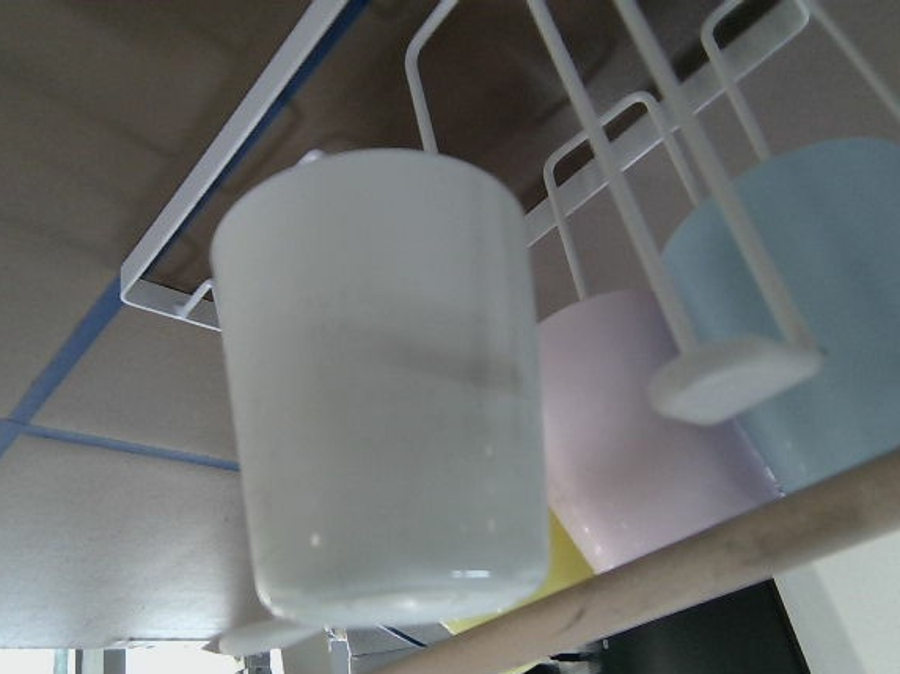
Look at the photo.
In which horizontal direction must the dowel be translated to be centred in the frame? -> left
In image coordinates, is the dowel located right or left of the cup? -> right
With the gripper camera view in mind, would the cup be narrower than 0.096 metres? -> yes
